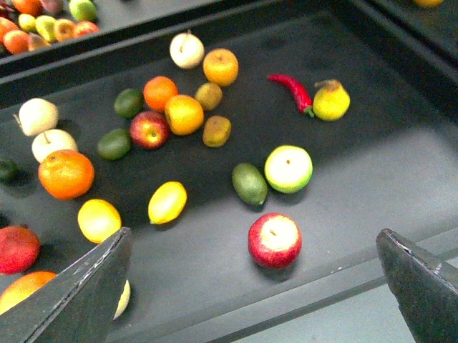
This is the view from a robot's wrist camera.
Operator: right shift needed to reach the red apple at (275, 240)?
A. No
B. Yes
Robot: B. Yes
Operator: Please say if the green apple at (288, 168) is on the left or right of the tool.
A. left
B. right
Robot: B. right
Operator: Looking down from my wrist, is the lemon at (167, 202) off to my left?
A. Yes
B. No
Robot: A. Yes
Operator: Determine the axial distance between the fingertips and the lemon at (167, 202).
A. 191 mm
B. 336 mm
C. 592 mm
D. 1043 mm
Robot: B. 336 mm
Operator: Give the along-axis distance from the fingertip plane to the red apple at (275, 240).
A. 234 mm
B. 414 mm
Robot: A. 234 mm
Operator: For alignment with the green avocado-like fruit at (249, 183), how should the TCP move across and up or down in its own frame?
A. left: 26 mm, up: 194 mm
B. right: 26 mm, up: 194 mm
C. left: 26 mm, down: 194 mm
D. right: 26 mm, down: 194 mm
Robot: D. right: 26 mm, down: 194 mm
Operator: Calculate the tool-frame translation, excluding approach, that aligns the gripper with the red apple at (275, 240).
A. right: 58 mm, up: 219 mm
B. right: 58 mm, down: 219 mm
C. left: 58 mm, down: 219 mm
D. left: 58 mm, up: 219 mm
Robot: B. right: 58 mm, down: 219 mm
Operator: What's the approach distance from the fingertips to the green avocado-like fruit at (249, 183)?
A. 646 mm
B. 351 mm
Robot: B. 351 mm
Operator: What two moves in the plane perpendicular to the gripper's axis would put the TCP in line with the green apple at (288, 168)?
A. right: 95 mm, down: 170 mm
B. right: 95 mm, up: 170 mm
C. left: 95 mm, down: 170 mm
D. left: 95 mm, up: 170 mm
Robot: A. right: 95 mm, down: 170 mm
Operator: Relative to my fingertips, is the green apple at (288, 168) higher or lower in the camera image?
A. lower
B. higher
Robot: B. higher
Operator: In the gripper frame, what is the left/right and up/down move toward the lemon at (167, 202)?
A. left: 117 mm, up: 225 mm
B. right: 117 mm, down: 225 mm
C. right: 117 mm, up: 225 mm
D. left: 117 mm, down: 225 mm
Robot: D. left: 117 mm, down: 225 mm
